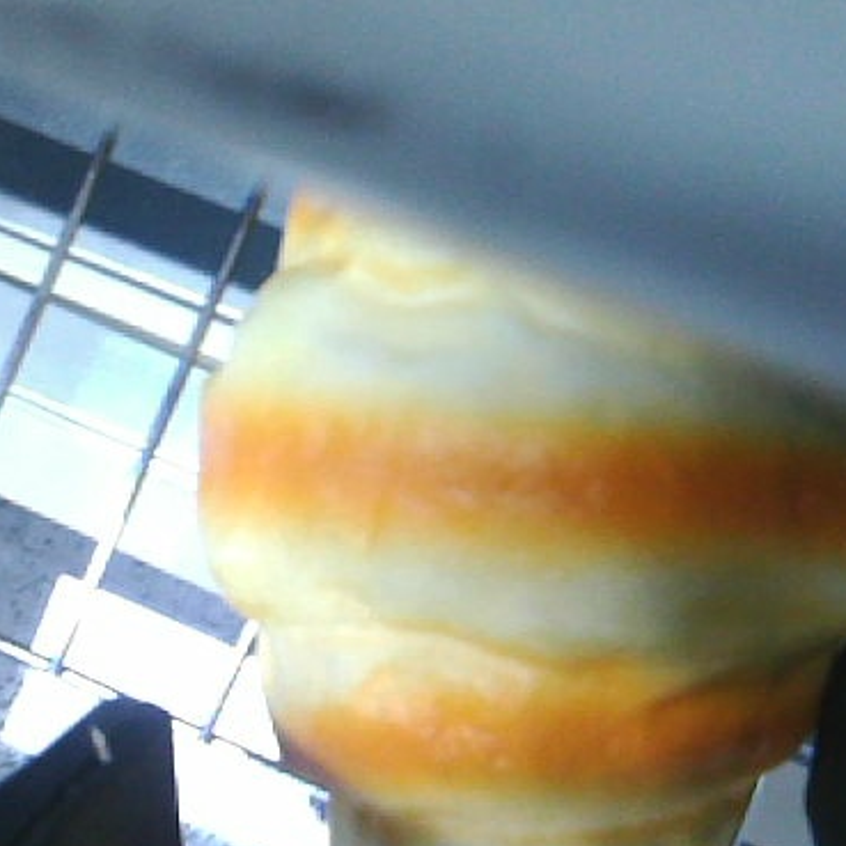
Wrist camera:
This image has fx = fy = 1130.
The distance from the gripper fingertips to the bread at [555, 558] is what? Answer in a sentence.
Distance from the claw tips to the bread at [555, 558] is estimated at 25 millimetres.

